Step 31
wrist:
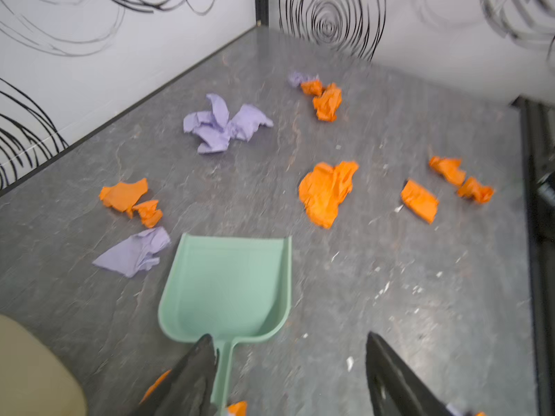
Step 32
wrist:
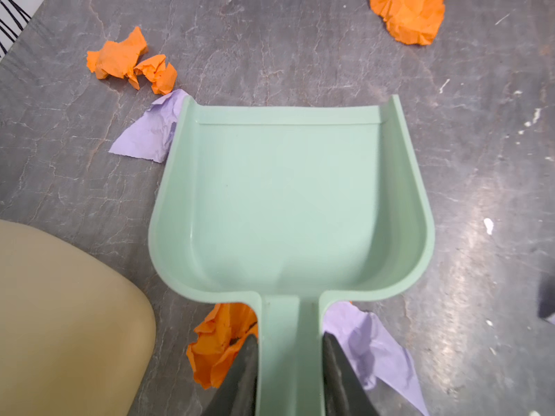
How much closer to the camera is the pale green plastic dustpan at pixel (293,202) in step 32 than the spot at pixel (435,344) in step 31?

12.0 cm

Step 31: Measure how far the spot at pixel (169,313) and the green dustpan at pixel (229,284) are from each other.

roughly 7.0 cm

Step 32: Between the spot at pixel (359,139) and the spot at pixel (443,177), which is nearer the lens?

the spot at pixel (359,139)

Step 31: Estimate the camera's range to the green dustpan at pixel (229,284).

roughly 29.2 cm

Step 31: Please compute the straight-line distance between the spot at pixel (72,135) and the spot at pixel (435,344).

roughly 64.1 cm

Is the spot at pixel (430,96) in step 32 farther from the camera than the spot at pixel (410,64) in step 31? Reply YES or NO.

NO

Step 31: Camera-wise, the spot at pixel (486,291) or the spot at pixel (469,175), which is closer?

the spot at pixel (486,291)

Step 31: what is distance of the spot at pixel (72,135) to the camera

roughly 44.6 cm

